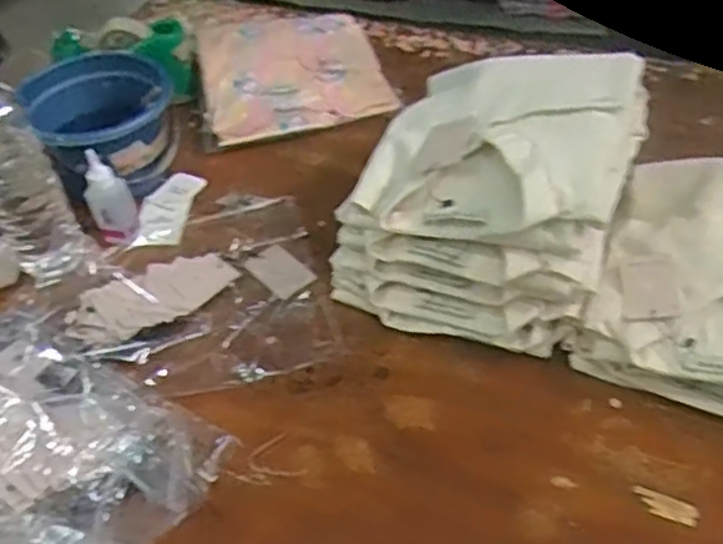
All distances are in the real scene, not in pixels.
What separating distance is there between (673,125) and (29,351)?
84.5cm

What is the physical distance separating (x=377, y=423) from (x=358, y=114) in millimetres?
499

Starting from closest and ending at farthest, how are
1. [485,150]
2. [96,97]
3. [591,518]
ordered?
1. [591,518]
2. [485,150]
3. [96,97]

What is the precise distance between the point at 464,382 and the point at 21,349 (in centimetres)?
46.8

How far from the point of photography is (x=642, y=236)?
784 mm

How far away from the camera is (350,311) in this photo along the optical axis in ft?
2.737

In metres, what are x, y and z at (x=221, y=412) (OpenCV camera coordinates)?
(-0.139, 0.139, 0.758)

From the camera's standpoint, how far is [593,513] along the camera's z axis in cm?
67.0

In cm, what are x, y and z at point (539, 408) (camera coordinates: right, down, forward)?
(17.4, 13.4, 74.7)

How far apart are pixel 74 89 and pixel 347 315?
0.476m

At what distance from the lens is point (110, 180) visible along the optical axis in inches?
34.95

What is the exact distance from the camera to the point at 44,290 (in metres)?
0.852

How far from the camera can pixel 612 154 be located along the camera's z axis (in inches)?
29.13

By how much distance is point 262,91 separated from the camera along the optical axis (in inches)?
43.26

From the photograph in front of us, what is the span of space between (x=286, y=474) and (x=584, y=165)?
0.403 meters

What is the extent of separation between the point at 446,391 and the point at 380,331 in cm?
10.0

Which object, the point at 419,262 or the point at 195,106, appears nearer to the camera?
the point at 419,262

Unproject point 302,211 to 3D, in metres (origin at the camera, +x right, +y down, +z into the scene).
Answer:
(-0.073, -0.074, 0.938)

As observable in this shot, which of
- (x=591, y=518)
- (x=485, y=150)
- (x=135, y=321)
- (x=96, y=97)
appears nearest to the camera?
(x=591, y=518)

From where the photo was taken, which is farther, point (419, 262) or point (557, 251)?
point (419, 262)

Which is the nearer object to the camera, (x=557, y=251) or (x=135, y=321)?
(x=557, y=251)

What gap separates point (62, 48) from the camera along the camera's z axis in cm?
110.6

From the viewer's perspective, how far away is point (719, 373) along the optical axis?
68.2cm
